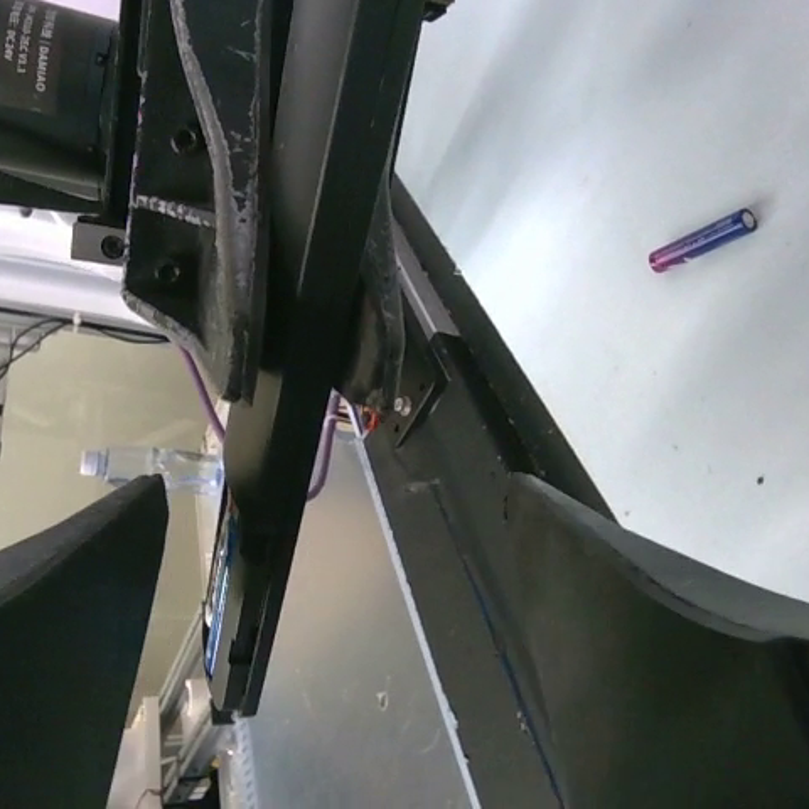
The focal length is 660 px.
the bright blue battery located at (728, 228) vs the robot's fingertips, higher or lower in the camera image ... higher
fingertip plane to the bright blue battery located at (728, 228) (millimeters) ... 138
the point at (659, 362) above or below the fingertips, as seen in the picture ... above
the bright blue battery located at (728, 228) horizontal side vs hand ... right
